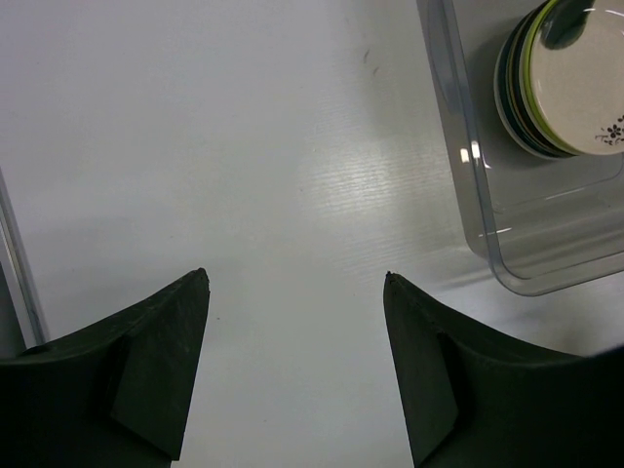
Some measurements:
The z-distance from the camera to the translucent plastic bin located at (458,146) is 39.7 centimetres.
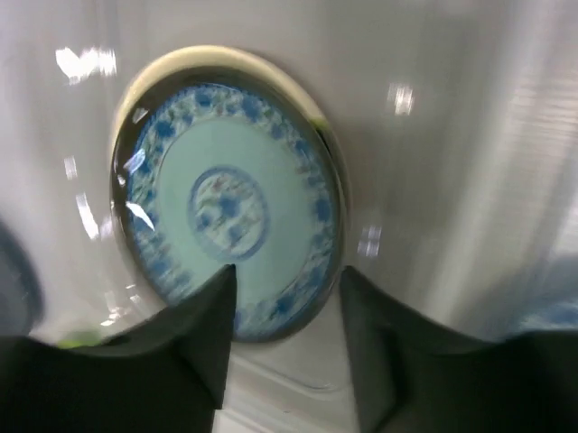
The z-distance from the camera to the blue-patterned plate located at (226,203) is 19.1 centimetres.
